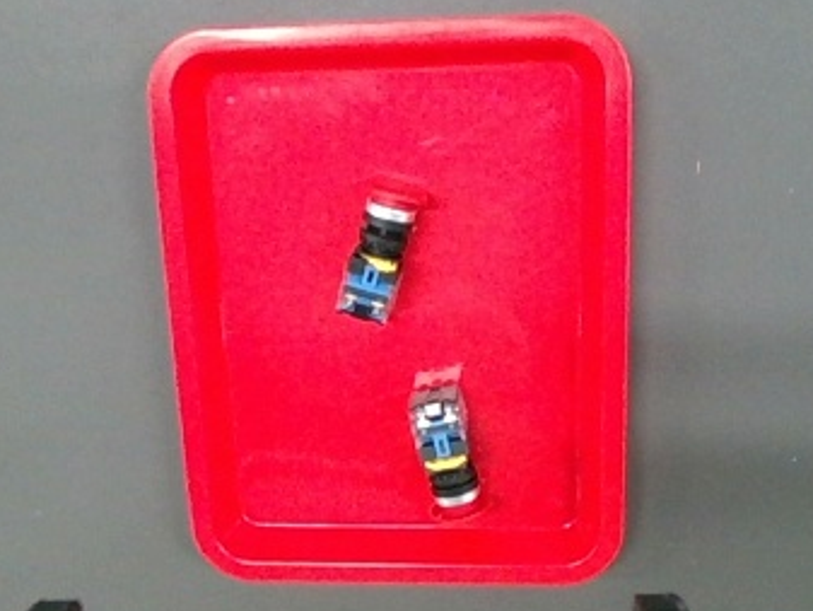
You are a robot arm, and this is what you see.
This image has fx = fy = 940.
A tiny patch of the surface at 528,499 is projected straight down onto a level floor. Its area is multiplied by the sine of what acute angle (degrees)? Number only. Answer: 89
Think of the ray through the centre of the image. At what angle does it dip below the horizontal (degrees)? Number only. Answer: 75
